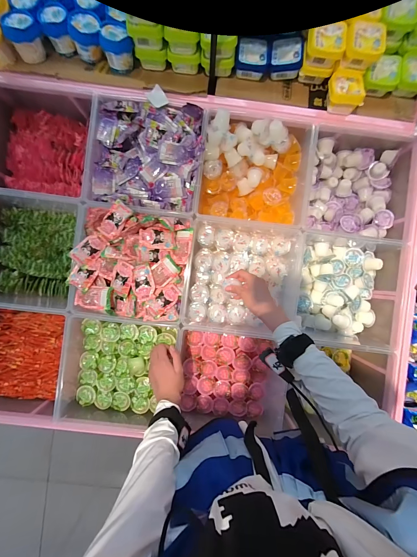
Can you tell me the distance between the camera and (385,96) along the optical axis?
594 mm

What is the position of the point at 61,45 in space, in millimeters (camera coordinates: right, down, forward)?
(-323, -512, 546)

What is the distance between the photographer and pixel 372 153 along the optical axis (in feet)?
2.02

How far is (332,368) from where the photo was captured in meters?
0.40

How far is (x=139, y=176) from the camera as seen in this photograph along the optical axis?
57.2 centimetres

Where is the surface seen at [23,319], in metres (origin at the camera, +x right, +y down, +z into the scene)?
(-0.477, 0.104, 0.638)

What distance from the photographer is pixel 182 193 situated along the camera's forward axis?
574 mm

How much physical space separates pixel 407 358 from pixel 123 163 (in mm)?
799

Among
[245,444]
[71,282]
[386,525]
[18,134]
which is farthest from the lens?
[18,134]

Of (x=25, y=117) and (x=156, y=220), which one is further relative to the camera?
(x=25, y=117)

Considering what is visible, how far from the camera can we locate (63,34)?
0.51 meters

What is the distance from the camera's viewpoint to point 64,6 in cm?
51.6

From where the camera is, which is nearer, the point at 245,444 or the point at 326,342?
the point at 245,444

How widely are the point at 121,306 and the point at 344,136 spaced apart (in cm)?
70.2

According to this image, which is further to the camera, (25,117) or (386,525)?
(25,117)

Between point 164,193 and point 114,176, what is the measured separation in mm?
123

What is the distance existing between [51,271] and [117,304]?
0.699 ft

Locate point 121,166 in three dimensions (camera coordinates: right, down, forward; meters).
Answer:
(-0.196, -0.251, 0.558)

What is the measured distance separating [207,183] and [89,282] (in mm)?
366

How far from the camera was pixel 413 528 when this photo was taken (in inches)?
7.12

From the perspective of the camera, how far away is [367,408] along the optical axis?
0.36 meters

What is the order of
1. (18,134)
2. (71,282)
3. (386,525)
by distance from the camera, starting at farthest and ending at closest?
1. (18,134)
2. (71,282)
3. (386,525)

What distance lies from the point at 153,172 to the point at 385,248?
61.0cm
